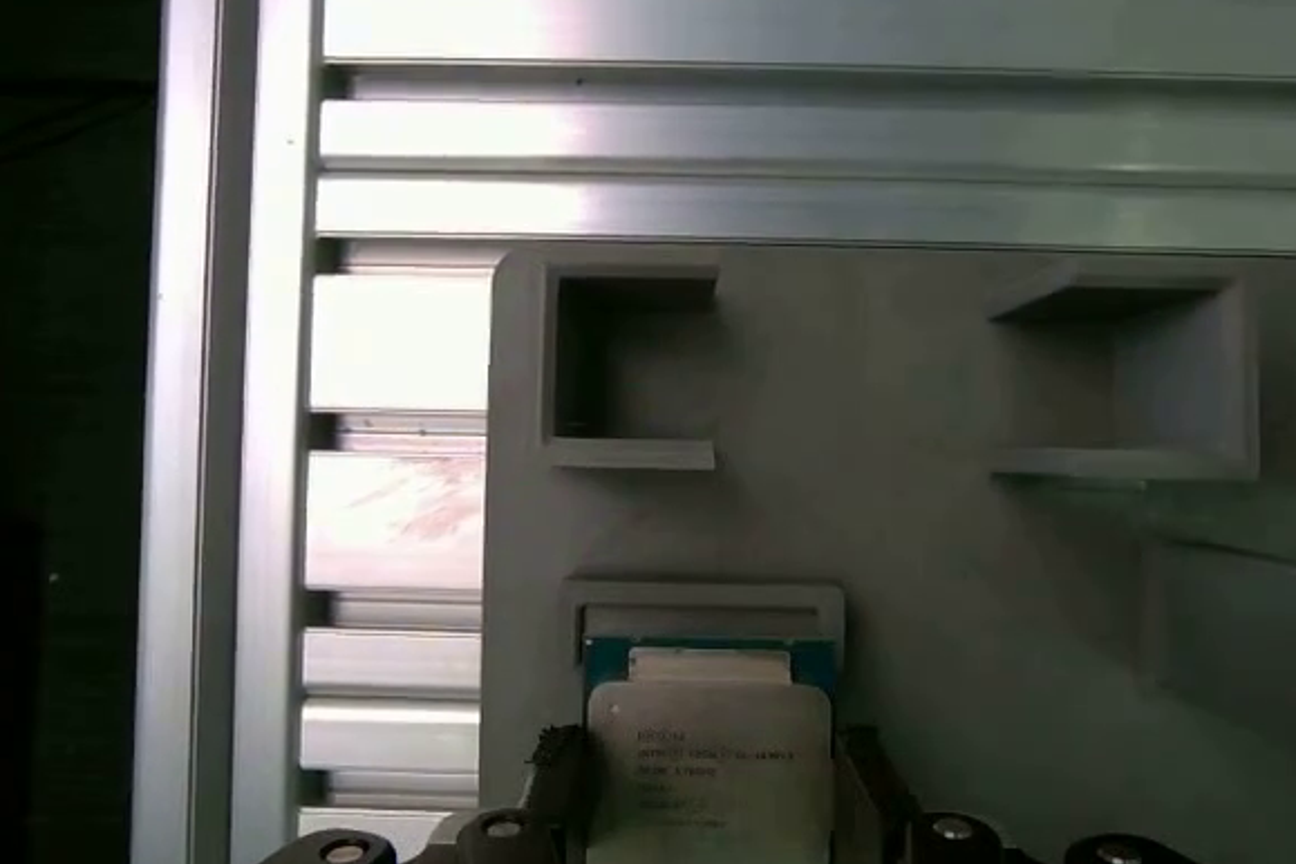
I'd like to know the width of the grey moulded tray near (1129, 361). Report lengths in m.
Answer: 0.049 meters.
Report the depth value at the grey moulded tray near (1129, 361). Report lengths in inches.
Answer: 7.2 inches.
